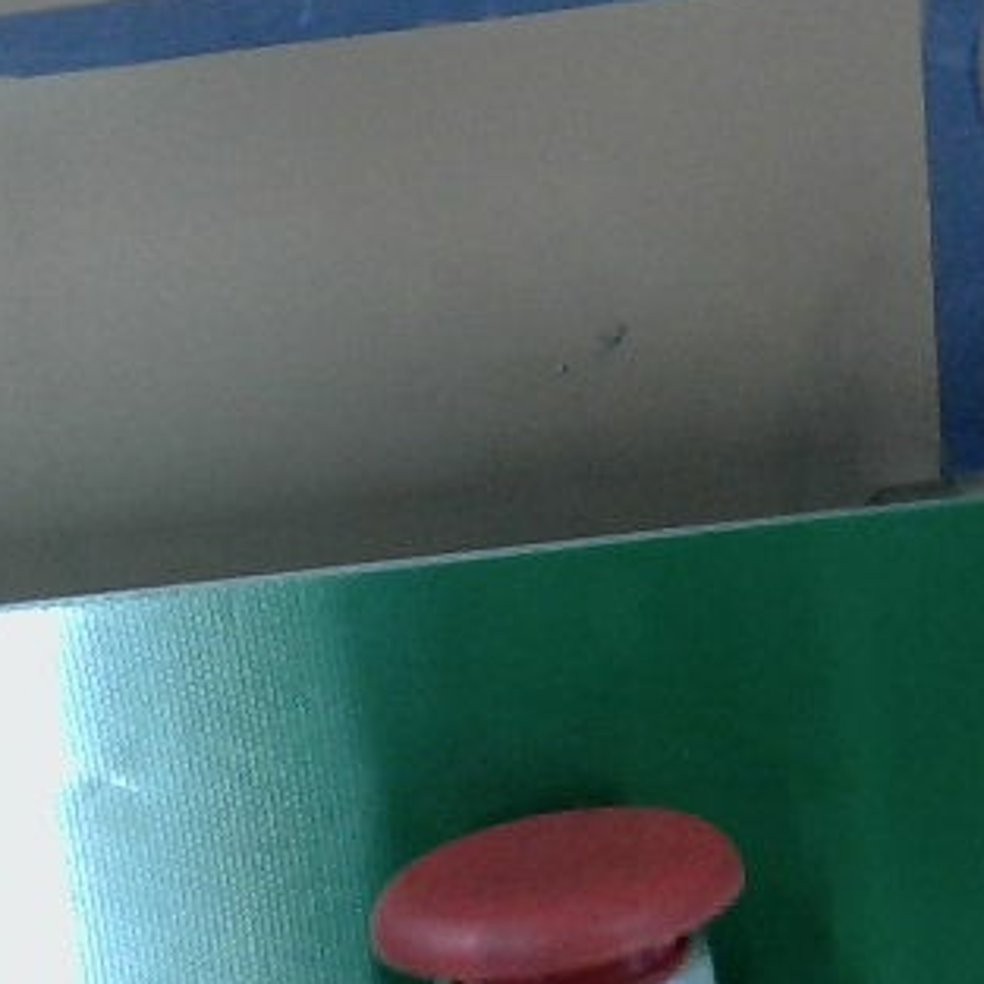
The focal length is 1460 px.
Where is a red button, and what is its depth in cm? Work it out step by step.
Position in the image: (554, 910)
Edges: (376, 928), (739, 892)
Apparent size = sqrt((739 - 376)^2 + (928 - 892)^2) = 365 px
Physical size: about 4.1 cm
Distance = focal length * physical size / apparent size = 1460 * 4.1 / 365 = 16.4 cm
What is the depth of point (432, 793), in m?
0.175
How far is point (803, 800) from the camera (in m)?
0.171
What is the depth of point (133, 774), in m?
0.179
